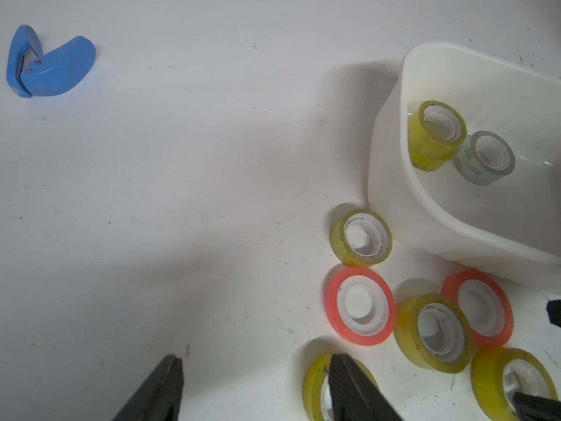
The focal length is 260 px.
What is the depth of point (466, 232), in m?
0.152
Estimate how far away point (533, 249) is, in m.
0.155
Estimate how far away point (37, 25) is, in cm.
24.6
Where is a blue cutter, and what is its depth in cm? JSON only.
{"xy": [41, 74], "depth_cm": 20.1}
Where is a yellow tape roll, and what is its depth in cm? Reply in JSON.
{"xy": [528, 375], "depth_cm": 18.4}
